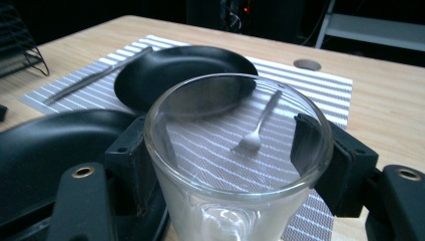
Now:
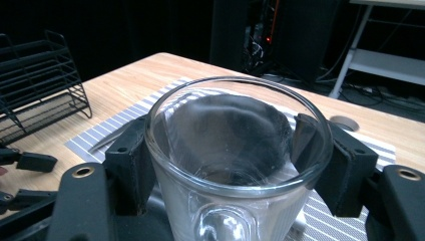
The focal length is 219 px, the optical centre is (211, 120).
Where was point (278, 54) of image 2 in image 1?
[256, 25]
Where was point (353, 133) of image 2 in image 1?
[314, 73]
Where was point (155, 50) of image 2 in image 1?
hidden
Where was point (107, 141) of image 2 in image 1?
[65, 93]
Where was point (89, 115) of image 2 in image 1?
[46, 74]
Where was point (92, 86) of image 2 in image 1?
[51, 49]
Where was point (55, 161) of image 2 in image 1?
[5, 109]
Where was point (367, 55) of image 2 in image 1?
[343, 19]
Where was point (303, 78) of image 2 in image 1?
hidden
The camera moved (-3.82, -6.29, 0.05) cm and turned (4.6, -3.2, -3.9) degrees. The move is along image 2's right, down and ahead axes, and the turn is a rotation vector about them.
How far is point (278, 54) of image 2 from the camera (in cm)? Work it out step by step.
Match in image 1: (256, 25)
Lens distortion: small
With the camera's turn undone = (256, 25) rotated by (-4.6, 3.2, 3.9) degrees = (273, 48)
Parallax in y = 48 − 54 = -6 px, too small to triangulate
Depth ≈ 196.0 cm
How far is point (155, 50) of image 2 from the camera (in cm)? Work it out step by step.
Match in image 1: hidden, so can't triangulate
Depth ≈ 150.1 cm
